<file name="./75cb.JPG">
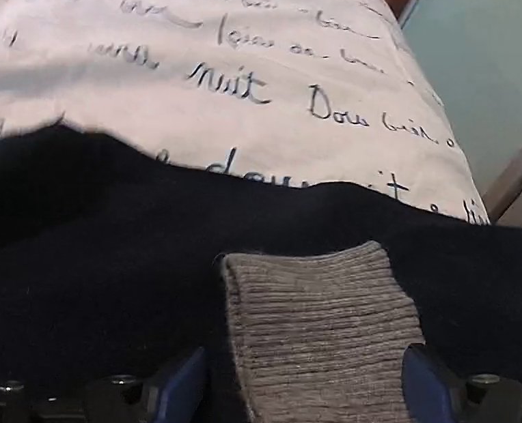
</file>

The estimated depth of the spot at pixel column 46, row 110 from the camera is 0.20 m.
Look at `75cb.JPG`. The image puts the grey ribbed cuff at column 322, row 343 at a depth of 0.16 m.
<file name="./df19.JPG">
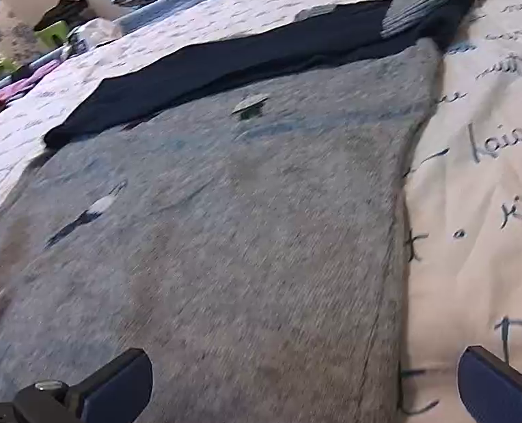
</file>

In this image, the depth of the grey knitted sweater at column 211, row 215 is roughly 0.28 m.
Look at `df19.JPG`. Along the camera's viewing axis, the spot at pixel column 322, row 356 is 0.17 m out.
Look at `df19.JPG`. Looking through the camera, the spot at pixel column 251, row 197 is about 0.28 m away.
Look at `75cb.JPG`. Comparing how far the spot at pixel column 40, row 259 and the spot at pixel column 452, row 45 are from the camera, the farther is the spot at pixel column 452, row 45.
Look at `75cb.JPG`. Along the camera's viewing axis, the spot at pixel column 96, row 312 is 0.15 m out.
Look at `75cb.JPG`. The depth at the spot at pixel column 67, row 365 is 0.13 m.
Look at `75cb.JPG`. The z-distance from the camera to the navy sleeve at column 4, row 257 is 0.15 m.
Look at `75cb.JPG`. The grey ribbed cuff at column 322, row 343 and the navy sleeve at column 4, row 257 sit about 0.10 m from each other.
